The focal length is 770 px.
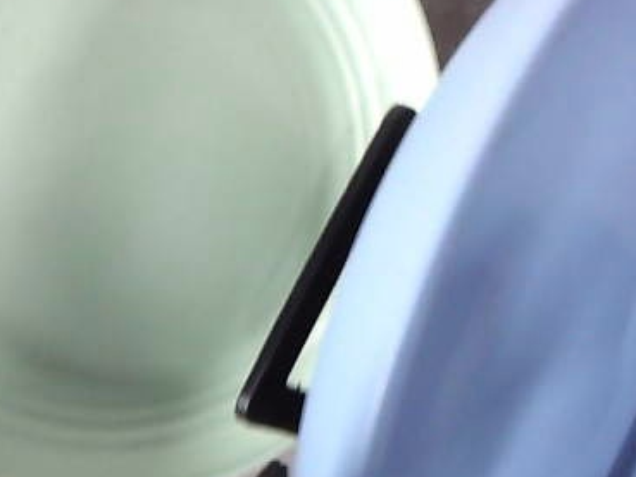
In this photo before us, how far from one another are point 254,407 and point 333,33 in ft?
0.407

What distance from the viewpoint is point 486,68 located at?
97 millimetres

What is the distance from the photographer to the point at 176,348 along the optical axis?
0.254 m

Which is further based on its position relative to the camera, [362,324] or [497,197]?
[497,197]

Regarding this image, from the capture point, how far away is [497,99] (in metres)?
0.091

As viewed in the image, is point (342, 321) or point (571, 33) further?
point (571, 33)

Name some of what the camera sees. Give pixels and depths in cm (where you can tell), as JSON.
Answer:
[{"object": "black rack divider", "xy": [326, 271]}, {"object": "green plate", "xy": [69, 183], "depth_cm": 22.9}]

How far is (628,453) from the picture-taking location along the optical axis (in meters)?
0.199

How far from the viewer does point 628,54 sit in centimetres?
14.4

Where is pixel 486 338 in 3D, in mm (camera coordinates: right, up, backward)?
(32, -19, -146)

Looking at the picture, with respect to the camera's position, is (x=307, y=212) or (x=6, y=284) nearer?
(x=6, y=284)

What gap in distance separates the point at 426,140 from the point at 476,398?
70 millimetres

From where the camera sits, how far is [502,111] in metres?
0.091

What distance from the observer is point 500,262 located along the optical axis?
0.142 m

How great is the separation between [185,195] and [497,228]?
0.442 ft

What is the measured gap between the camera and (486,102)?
92 millimetres

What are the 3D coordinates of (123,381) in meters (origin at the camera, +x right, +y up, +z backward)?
(-0.061, -0.045, -0.241)

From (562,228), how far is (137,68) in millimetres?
140
